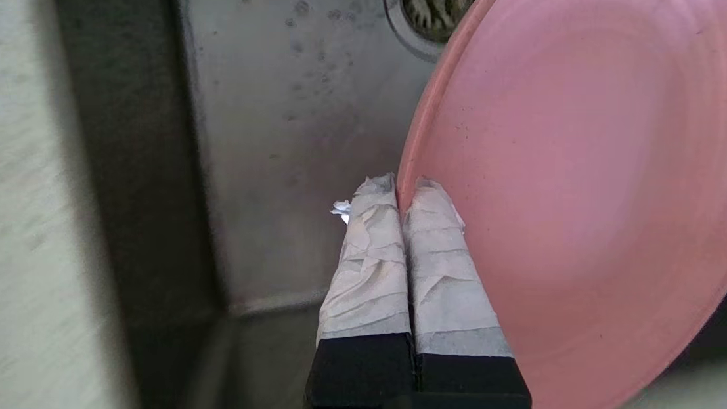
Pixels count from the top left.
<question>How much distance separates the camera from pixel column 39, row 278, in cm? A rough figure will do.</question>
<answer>16 cm</answer>
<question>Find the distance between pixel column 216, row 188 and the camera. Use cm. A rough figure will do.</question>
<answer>39 cm</answer>
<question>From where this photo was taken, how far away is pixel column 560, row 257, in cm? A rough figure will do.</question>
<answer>19 cm</answer>
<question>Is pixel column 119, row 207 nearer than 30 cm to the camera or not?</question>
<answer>yes</answer>
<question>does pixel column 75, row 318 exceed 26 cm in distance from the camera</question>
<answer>no</answer>
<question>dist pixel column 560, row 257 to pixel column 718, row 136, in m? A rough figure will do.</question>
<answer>0.09 m</answer>
